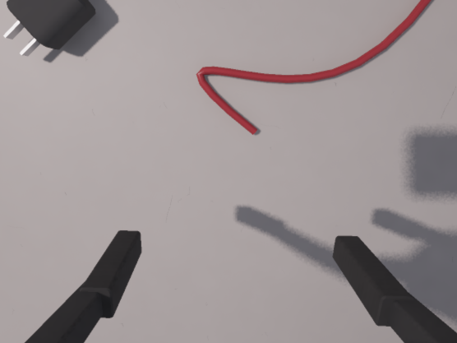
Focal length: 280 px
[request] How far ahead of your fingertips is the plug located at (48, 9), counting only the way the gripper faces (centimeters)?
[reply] Around 6.2 centimeters.
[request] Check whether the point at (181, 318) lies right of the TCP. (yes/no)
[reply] No.
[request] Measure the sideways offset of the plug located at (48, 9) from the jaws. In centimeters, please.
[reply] 10.4 centimeters to the left.
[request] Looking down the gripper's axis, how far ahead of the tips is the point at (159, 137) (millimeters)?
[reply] Around 84 millimeters.
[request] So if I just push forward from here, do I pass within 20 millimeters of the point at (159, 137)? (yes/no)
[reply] No.
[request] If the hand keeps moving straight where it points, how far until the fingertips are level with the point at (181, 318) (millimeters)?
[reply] Around 80 millimeters.
